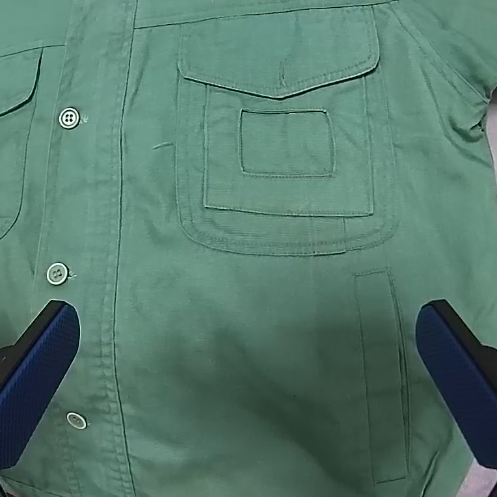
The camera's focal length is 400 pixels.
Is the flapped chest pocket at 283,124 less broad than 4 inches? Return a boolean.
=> false
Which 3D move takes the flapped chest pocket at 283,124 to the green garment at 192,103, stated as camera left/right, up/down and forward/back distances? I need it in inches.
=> 2.3 inches left, 0.6 inches up, 0.3 inches forward
